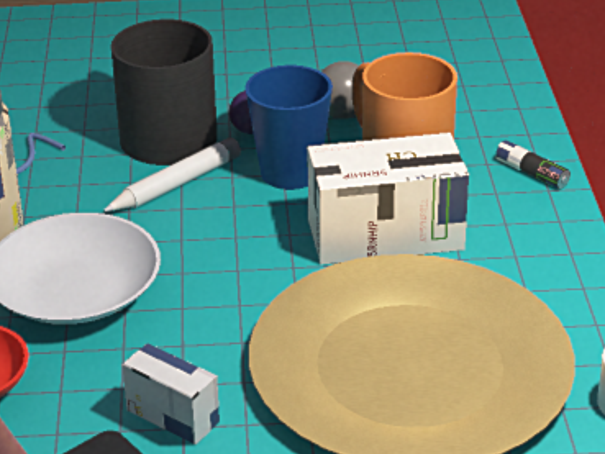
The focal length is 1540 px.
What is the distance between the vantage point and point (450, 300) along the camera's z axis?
1.164m

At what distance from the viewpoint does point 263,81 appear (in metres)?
1.291

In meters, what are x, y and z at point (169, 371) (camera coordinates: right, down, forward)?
(-0.090, 0.098, 1.046)

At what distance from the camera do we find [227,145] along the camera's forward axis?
1.322 meters

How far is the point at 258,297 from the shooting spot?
1.181 metres

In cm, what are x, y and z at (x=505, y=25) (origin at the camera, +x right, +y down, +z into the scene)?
(20.1, -19.9, 152.4)

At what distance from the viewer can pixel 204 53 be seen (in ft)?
4.242

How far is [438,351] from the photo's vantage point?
1.122 metres

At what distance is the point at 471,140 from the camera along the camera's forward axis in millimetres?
1356

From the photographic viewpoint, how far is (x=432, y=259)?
1.193 meters

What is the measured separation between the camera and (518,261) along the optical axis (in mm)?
1214
